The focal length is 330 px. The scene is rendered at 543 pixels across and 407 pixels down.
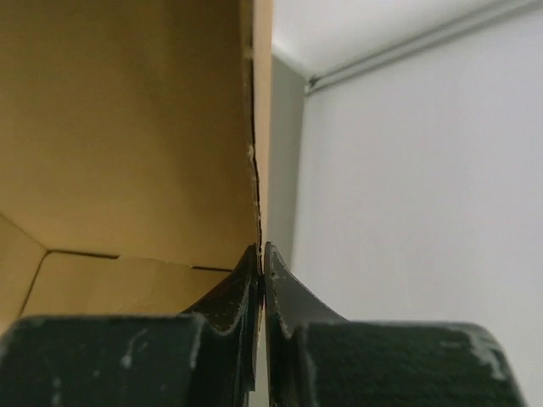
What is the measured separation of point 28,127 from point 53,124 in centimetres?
1.4

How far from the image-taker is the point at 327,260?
64.3cm

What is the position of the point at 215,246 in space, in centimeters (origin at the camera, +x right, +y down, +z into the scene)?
(-4.0, 2.8, 23.6)

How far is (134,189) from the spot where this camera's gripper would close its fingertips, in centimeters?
9.2

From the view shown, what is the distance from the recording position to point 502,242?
1.485 ft

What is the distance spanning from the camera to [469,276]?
18.55 inches

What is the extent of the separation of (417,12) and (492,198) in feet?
1.061

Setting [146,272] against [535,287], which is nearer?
[146,272]

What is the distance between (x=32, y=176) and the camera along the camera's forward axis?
7.43 inches

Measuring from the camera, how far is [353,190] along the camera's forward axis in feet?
2.101

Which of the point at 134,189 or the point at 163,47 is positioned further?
the point at 134,189

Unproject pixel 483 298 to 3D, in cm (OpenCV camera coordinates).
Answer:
(29.2, 12.7, 45.4)

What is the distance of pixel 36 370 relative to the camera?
0.098 feet

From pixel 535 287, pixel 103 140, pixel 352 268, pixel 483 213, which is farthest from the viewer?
pixel 352 268

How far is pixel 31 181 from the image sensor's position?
0.630 feet

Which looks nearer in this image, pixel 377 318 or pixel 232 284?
pixel 232 284

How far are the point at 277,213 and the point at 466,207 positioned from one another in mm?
302

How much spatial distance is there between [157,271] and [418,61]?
0.588 meters

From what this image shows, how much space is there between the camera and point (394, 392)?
0.096 feet

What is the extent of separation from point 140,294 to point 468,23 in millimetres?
624

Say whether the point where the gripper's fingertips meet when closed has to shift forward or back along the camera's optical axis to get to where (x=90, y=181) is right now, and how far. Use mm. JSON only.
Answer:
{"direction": "forward", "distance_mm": 39}

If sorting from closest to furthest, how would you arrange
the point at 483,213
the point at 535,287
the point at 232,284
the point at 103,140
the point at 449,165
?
the point at 232,284 → the point at 103,140 → the point at 535,287 → the point at 483,213 → the point at 449,165

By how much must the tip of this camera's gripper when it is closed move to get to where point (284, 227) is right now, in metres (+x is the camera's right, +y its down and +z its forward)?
(0.028, 0.019, 0.465)

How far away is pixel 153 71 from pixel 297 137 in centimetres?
55.0

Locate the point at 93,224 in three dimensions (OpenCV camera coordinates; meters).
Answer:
(-0.122, 0.012, 0.227)

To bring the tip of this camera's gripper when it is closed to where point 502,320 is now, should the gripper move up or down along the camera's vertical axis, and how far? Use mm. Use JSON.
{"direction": "down", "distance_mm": 130}

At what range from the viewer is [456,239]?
494 millimetres
